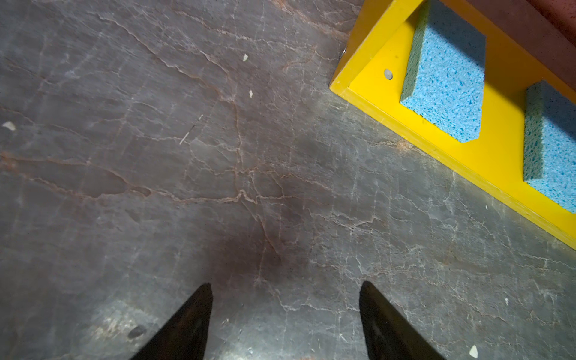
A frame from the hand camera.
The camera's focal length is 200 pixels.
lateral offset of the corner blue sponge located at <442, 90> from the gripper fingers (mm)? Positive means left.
-140

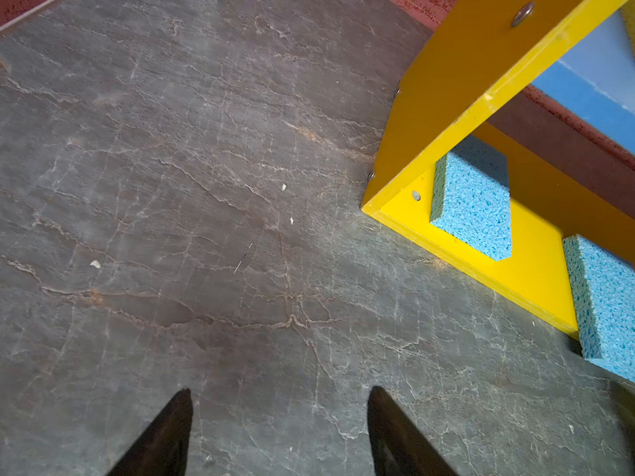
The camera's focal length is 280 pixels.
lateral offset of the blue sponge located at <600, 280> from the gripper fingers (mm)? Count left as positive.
-313

